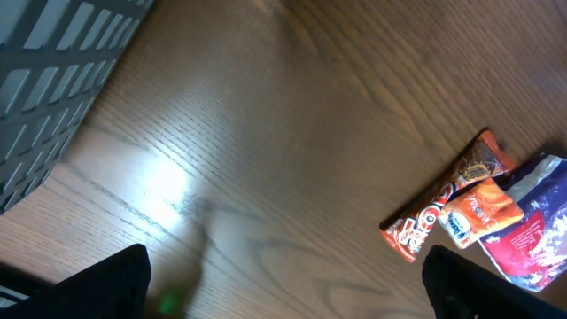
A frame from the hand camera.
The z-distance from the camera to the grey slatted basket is 136 mm.
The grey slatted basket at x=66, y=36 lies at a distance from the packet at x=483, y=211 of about 386 mm.
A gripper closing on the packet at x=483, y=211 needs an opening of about 49 mm.
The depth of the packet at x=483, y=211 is 314 mm.
